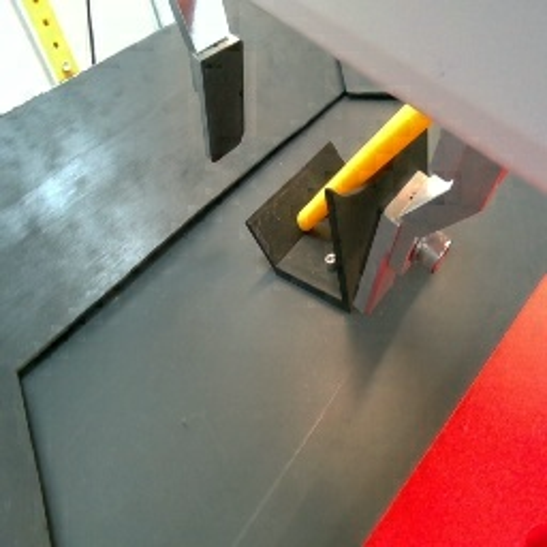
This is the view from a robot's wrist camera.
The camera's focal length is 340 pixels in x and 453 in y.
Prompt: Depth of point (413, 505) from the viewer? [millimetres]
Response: It's roughly 109 mm from the lens.

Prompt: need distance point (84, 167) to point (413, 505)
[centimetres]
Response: Roughly 39.8 cm.

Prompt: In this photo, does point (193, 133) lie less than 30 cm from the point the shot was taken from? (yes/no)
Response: no

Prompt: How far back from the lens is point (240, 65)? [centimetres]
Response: Close to 15.5 cm.

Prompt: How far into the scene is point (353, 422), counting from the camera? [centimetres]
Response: Depth: 19.0 cm.

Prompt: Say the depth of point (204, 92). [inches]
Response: 5.9 in, roughly.

